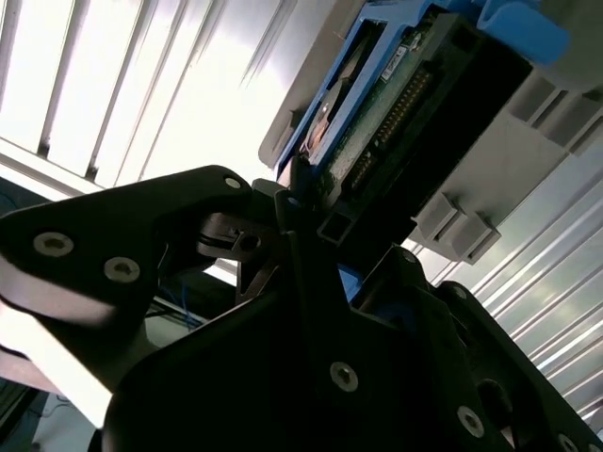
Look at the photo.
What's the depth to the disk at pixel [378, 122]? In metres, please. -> 0.112 metres
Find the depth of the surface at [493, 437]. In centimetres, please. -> 6.7 centimetres
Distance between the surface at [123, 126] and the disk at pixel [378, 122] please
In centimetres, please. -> 24.5 centimetres
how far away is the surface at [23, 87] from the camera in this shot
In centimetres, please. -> 27.6 centimetres
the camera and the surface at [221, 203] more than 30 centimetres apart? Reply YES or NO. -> NO
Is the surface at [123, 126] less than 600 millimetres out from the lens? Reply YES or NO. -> YES
